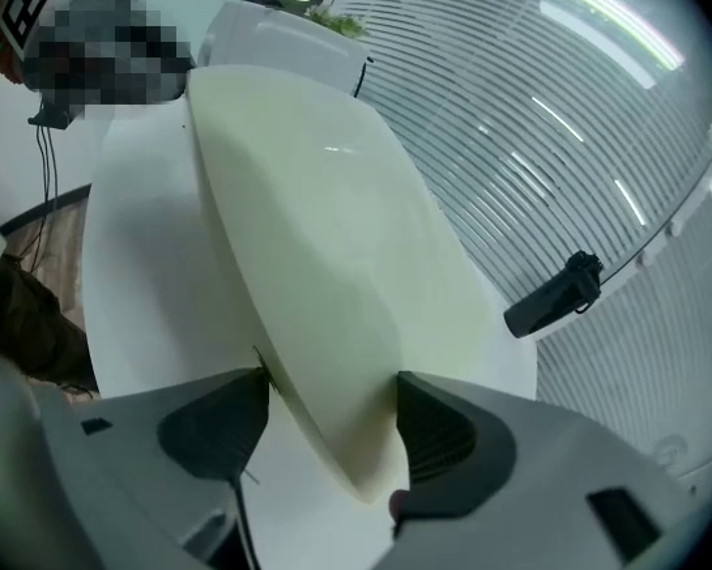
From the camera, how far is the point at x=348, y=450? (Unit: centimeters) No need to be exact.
7 centimetres from the camera.
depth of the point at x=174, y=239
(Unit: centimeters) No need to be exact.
The point at x=174, y=239 sits about 15 centimetres away.
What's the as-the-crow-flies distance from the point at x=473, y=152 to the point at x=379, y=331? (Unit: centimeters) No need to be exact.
49 centimetres
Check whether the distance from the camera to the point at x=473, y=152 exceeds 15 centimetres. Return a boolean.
True
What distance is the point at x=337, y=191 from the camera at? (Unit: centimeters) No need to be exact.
It's about 11 centimetres away.
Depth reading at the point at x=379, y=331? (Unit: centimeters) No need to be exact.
The depth is 10 centimetres.
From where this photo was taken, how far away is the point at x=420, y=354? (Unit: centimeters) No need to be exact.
It's about 11 centimetres away.
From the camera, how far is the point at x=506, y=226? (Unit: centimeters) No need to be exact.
About 39 centimetres.
